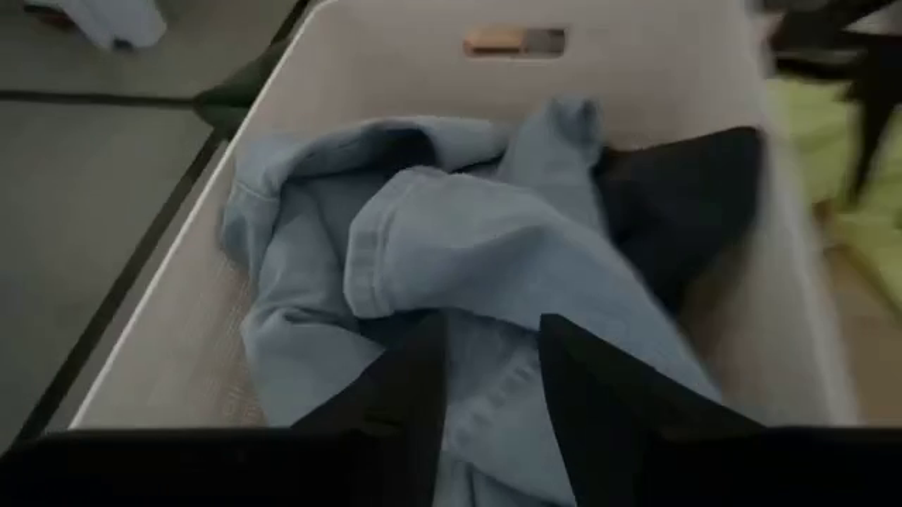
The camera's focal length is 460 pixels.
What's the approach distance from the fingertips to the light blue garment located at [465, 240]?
About 0.086m along the axis.
